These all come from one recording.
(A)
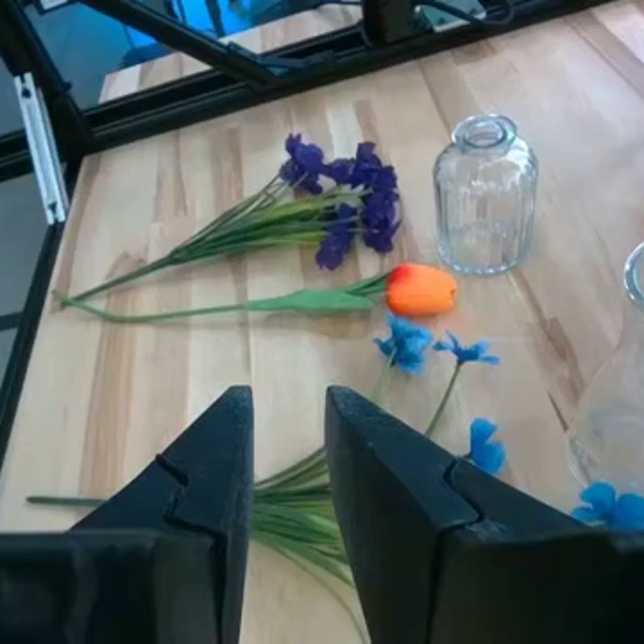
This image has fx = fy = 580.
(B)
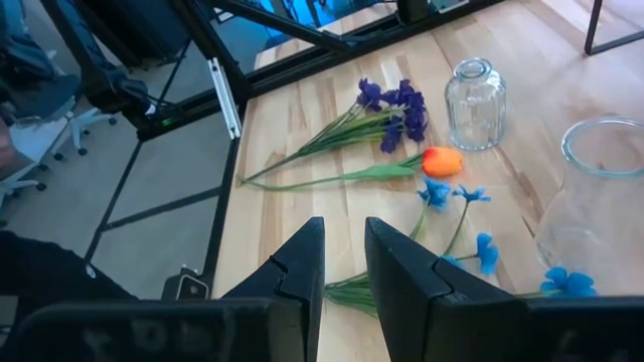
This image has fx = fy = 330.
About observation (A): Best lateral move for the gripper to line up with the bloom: right.
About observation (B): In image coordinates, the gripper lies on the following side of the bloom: left.
